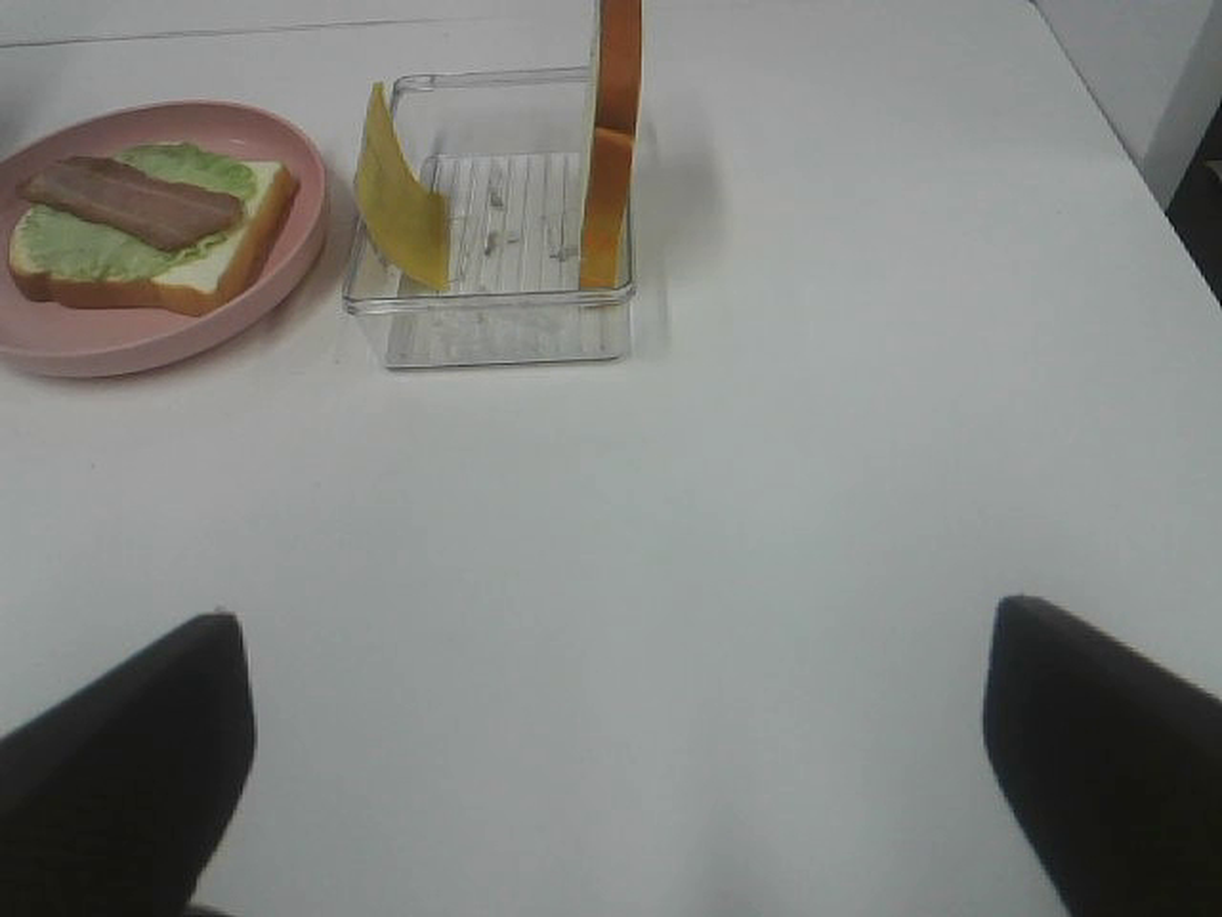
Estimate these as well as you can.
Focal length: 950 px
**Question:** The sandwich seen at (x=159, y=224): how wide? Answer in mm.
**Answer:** 133 millimetres

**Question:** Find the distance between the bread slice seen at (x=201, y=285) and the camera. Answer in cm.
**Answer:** 47.7 centimetres

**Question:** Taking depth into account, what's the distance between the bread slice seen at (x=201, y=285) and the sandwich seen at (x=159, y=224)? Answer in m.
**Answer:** 0.049 metres

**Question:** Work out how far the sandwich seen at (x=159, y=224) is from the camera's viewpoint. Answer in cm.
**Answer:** 49.5 centimetres

